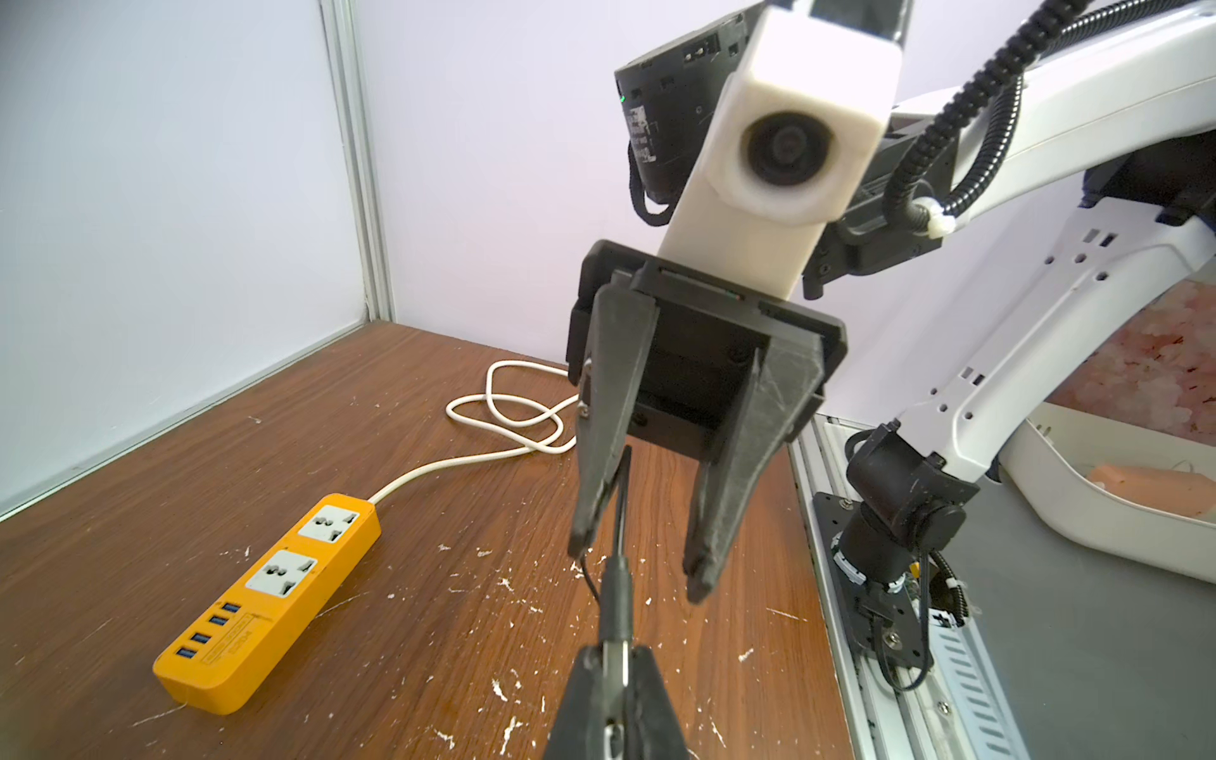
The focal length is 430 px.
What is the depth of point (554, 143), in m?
0.571
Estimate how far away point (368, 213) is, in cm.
66.5
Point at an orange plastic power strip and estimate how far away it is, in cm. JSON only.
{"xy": [225, 653], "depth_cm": 27.4}
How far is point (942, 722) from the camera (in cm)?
33.1
